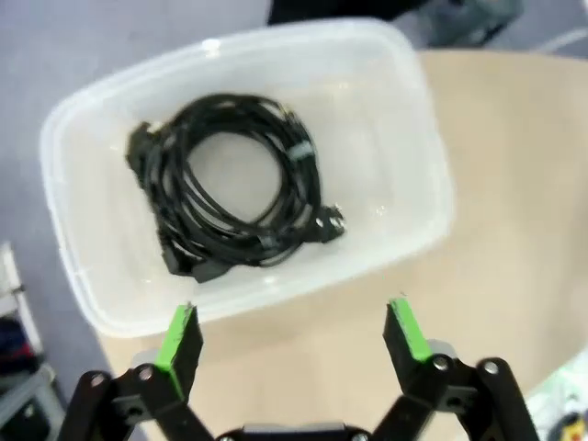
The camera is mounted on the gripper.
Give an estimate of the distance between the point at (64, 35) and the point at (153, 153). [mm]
Roughly 1497 millimeters
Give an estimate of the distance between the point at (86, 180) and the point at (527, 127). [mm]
Roughly 583 millimeters
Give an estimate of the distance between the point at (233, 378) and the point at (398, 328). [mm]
Roughly 305 millimeters
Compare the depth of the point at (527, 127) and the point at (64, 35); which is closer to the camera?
The point at (527, 127)
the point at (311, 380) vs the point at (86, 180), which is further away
The point at (311, 380)
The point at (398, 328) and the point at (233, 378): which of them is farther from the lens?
The point at (233, 378)
